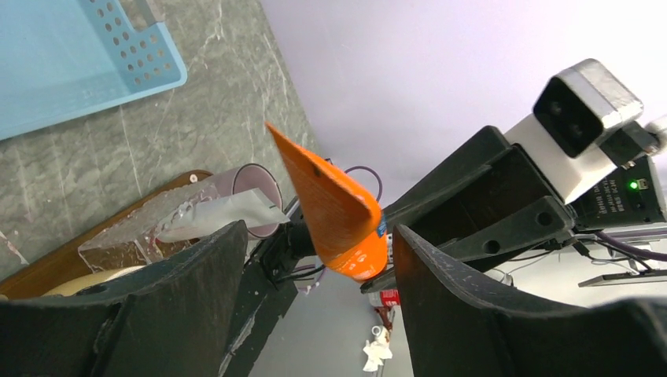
how far forward must the claw go to be level with the mauve cup near (248, 177)
In millimeters, please. Tell me briefly.
Answer: Approximately 188 mm.
The blue basket near (82, 64) vs. the orange toothpaste near (344, 217) — which is nearer the gripper? Answer in a sentence.
Answer: That's the orange toothpaste.
quick check: the mauve cup near (248, 177) left or right of the tool tip
Answer in a sentence.
Answer: For the mauve cup near (248, 177), it's left.
